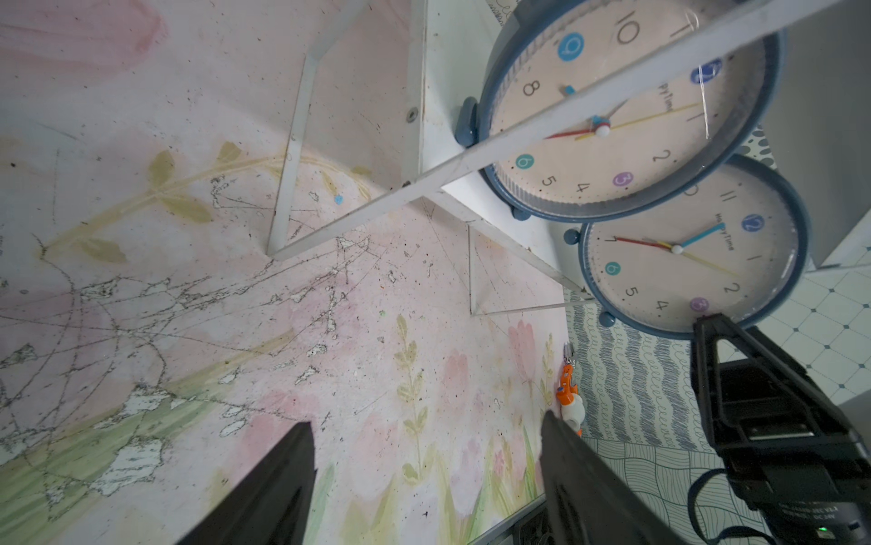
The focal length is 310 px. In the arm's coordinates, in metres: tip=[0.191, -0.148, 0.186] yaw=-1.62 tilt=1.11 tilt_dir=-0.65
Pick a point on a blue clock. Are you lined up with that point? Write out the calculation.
Blue clock: at (621, 161)
Spot straight below the gripper: (231, 412)
Error right in the picture ≈ 0.093 m
Error up in the picture ≈ 0.123 m
Picture right, in the arm's axes = (cos(yaw), sin(yaw)) = (cos(-1.62), sin(-1.62)) = (-0.049, -0.999)
Picture up, in the arm's axes = (-sin(yaw), cos(yaw)) = (0.999, -0.049)
Move = error right · picture right + error up · picture up = 0.093 · (-0.049, -0.999) + 0.123 · (0.999, -0.049) = (0.118, -0.099) m
Target = tip + move = (0.191, -0.148) + (0.118, -0.099) = (0.309, -0.247) m
Distance to move = √(0.118² + (-0.099)²) = 0.154 m
Lined up (within 0.02 m)? 0.154 ≥ 0.02, so no
